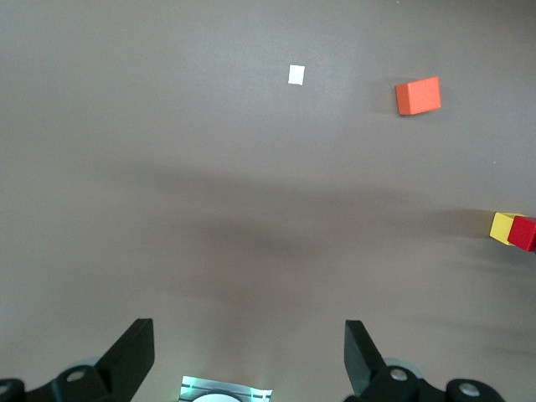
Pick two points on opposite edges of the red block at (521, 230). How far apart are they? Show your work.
Physical size ≈ 5.5 cm
Endpoints: (521, 216), (521, 248)
Size in pixels = 248 - 216 = 32 px
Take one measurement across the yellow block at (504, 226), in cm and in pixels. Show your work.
Physical size ≈ 5.5 cm
Endpoints: (499, 240), (511, 212)
Size in pixels = √((511 - 499)² + (240 - 212)²) = 30 px
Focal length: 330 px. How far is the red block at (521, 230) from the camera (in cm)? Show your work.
Distance = focal length × physical size / size in pixels = 330 × 5.5 / 32 = 56.7 cm
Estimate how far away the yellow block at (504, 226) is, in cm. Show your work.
Distance = focal length × physical size / size in pixels = 330 × 5.5 / 30 = 60.5 cm
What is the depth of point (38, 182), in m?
0.57
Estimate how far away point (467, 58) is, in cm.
53.3
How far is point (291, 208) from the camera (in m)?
0.60
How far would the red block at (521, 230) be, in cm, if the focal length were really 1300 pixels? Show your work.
Distance = focal length × physical size / size in pixels = 1300 × 5.5 / 32 = 223.4 cm
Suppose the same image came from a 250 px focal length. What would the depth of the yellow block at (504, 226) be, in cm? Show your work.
Distance = focal length × physical size / size in pixels = 250 × 5.5 / 30 = 45.8 cm
